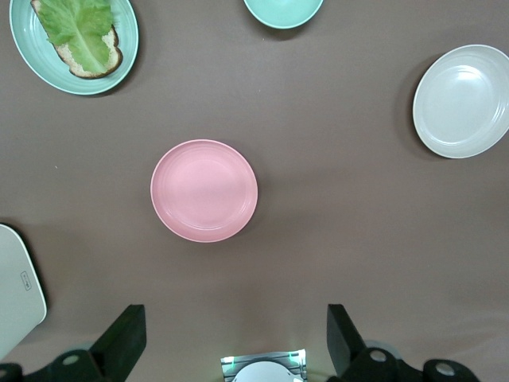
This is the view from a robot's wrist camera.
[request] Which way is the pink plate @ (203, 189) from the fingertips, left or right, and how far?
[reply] 9.3 centimeters to the left, approximately.
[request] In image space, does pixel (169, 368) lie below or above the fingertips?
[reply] Pixel (169, 368) appears below the fingertips in the frame.
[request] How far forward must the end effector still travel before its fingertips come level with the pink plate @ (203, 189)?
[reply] 43.6 centimeters along the approach axis.
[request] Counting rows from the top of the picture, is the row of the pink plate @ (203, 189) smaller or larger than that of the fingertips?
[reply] The row number is smaller for the pink plate @ (203, 189).
